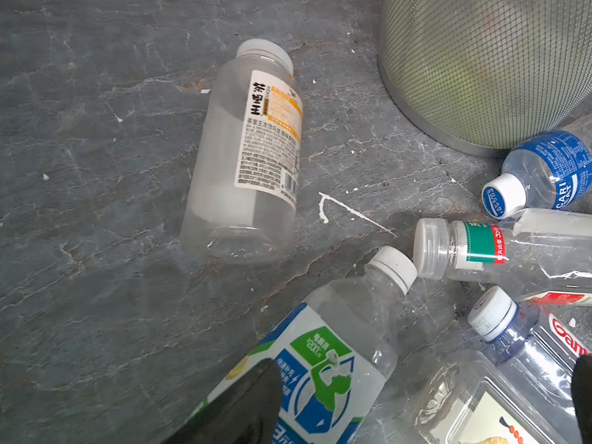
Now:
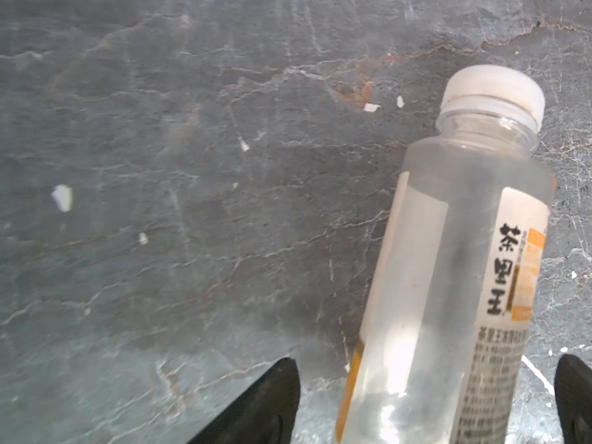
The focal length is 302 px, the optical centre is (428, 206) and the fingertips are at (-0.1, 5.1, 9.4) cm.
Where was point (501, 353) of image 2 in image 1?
[263, 130]
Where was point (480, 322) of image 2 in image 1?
[247, 116]
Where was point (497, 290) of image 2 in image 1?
[255, 105]
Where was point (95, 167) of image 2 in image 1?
[6, 144]
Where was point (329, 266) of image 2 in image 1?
[187, 171]
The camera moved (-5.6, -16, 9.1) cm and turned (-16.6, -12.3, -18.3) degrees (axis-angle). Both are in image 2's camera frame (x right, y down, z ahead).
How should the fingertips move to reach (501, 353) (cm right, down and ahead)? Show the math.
Same point in image 1: (263, 130)
Lens distortion: small
Without the rotation = (263, 130) rotated by (16.6, 12.3, 18.3) degrees = (369, -4)
Shift in y = -4 − 353 = -357 px
Pixels from centre = -4 − 206 = -210 px
Depth = (focal length × move down − pixels from centre × move ahead) / shift = (302 × (-16) − (-210) × 9.1) / (-357) = (-4832 − (-1911)) / (-357) = -2921 / (-357) = 8.2 cm
Right of the camera ≈ 2.0 cm
Down from the camera ≈ 3.7 cm
From the fingertips = (right, down, depth) − fingertips = (2.0, 3.7, 8.2) − (-0.1, 5.1, 9.4) = (2.1, -1.4, -1.2) cm
Would closing now pinch that exact spot? maybe
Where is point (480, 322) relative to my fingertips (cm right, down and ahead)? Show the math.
Same point in image 1: (247, 116)
Lens distortion: small
Without the rotation = (247, 116) rotated by (16.6, 12.3, 18.3) degrees = (357, -25)
Shift in y = -25 − 322 = -347 px
Pixels from centre = -25 − 206 = -231 px
Depth = (focal length × move down − pixels from centre × move ahead) / shift = (302 × (-16) − (-231) × 9.1) / (-347) = (-4832 − (-2102.1)) / (-347) = -2729.9 / (-347) = 7.9 cm
Right of the camera ≈ 1.3 cm
Down from the camera ≈ 2.8 cm
From the fingertips = (right, down, depth) − fingertips = (1.3, 2.8, 7.9) − (-0.1, 5.1, 9.4) = (1.4, -2.3, -1.5) cm
Would closing now pinch that exact spot? no
